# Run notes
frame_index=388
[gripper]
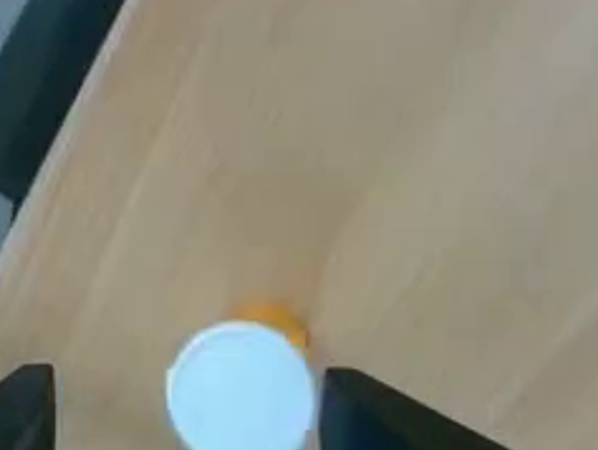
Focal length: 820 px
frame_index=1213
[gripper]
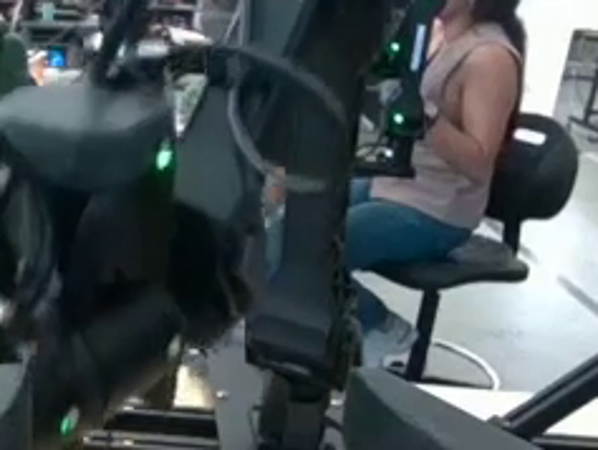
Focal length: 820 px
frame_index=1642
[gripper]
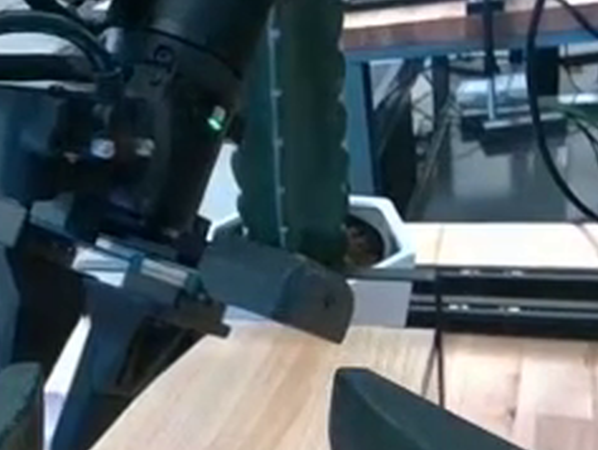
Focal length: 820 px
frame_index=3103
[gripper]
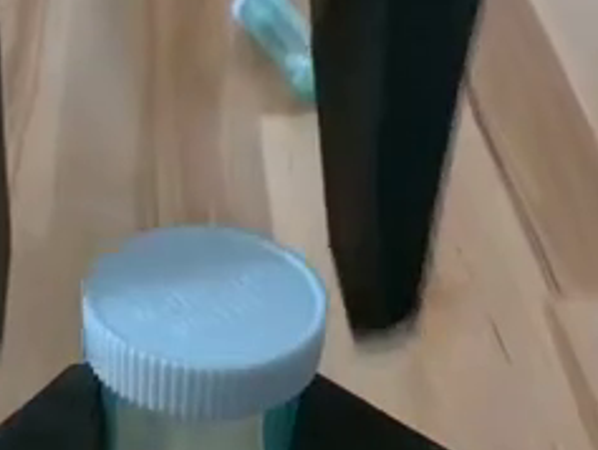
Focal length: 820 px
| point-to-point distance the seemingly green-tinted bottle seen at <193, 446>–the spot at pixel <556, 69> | 33.2cm |
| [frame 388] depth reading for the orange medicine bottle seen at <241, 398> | 16.5cm |
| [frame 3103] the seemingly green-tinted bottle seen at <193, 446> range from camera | 8.7cm |
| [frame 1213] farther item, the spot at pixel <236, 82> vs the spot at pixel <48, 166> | the spot at pixel <236, 82> |
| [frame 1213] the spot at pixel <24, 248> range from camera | 22.5cm |
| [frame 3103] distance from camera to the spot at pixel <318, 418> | 9.1cm |
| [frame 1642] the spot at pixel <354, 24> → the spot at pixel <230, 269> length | 146.8cm |
